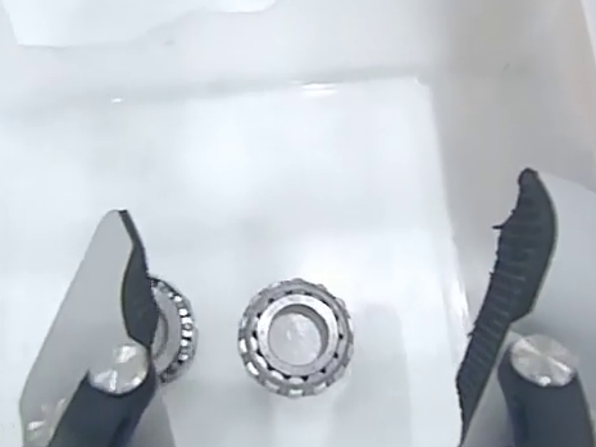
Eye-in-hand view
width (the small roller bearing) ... 1.4 inches
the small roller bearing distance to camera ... 7.8 inches
